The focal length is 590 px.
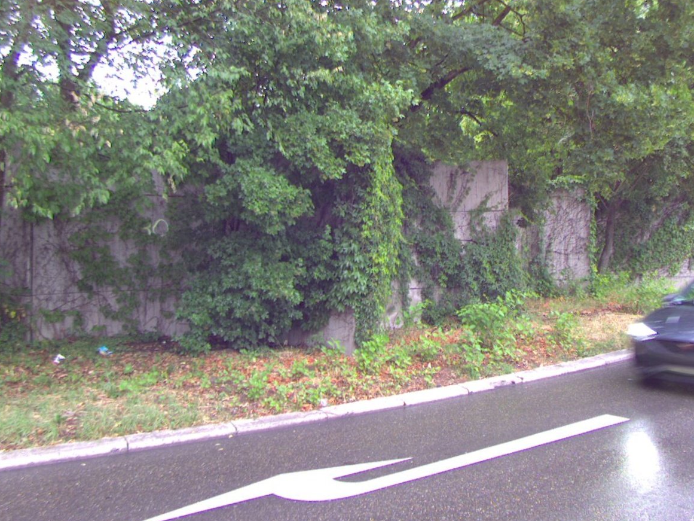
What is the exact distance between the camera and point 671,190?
16.9 m

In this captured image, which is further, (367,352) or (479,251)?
(479,251)

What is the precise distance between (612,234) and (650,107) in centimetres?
901

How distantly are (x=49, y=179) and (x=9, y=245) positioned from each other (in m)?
1.46

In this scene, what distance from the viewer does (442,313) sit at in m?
11.7

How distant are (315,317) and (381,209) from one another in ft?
6.33

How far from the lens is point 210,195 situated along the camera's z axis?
6.87 meters

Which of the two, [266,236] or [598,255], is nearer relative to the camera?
[266,236]

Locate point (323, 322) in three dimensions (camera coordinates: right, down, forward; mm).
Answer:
(-360, 891, 8881)

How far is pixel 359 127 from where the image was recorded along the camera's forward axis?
23.3 ft

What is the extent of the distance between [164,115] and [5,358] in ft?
11.9

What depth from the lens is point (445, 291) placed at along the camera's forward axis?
11.9 m

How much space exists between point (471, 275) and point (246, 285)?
5393 millimetres

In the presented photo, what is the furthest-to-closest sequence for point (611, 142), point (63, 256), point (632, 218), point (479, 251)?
point (632, 218) → point (479, 251) → point (611, 142) → point (63, 256)

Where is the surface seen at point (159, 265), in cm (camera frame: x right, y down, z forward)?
(-309, 8, 968)

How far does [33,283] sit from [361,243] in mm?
4784

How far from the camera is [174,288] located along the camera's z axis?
9.75 m

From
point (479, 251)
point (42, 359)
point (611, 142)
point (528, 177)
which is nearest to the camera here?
point (42, 359)

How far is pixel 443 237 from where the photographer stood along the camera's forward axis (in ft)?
37.8

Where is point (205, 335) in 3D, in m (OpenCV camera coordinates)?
(-1.94, 0.98, 8.05)

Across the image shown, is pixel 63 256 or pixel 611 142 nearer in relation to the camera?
pixel 63 256

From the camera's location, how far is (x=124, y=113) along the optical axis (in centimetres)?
615

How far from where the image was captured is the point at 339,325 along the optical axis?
866 centimetres
